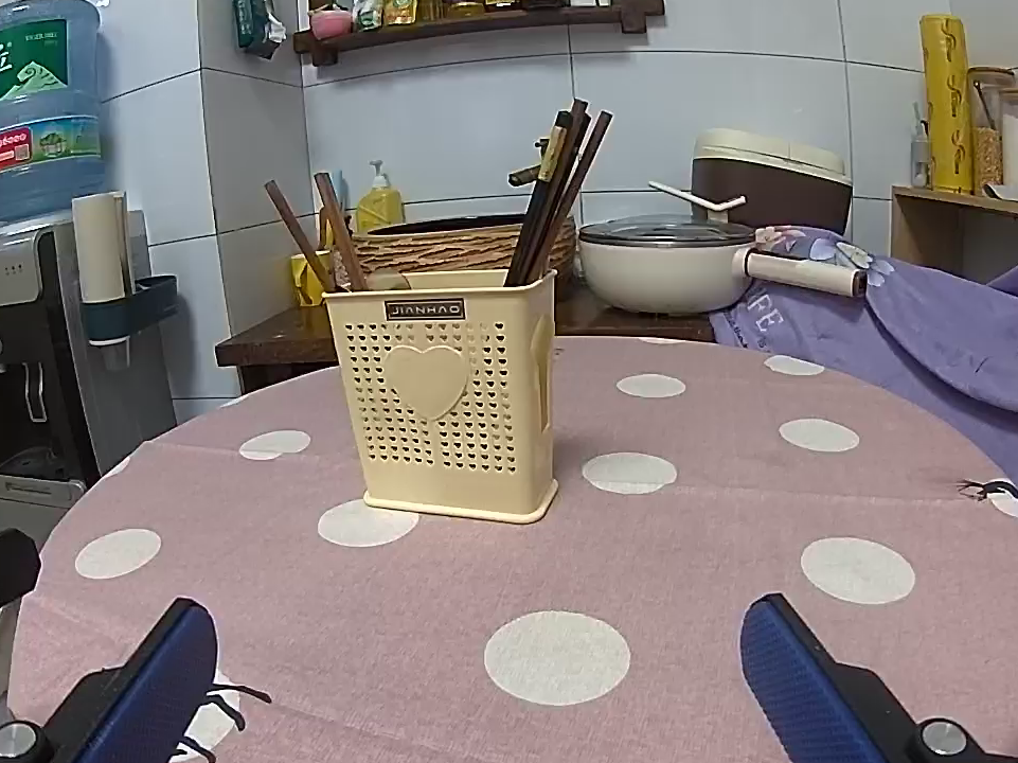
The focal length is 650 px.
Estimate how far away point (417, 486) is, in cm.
45.1
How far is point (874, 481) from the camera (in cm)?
41.9
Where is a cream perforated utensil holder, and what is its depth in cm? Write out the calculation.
Position in the image: (445, 361)
Opposite edges: (346, 397), (550, 395)
Apparent size = √((550 - 346)² + (397 - 395)²) = 204 px
Physical size ≈ 13.9 cm
Depth = focal length · physical size / apparent size = 650 · 13.9 / 204 = 44.3 cm
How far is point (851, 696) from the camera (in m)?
0.075
